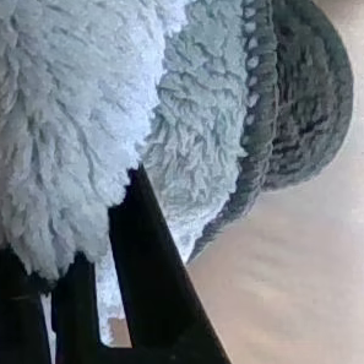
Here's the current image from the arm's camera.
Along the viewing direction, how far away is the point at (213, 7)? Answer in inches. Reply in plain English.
6 inches, roughly.

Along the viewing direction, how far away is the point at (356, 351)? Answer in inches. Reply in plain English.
23 inches, roughly.

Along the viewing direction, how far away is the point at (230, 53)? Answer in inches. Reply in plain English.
6 inches, roughly.

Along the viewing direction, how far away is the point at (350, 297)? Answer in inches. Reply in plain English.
22 inches, roughly.

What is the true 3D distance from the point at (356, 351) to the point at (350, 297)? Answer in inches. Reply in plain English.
Roughly 2 inches.

